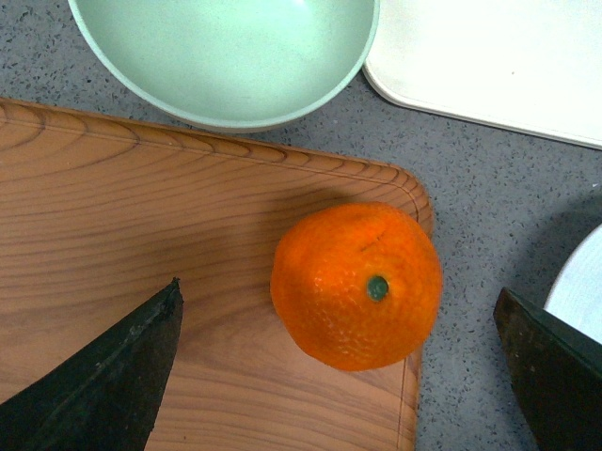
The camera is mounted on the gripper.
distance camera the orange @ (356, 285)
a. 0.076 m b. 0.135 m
b. 0.135 m
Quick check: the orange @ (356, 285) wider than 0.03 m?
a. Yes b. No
a. Yes
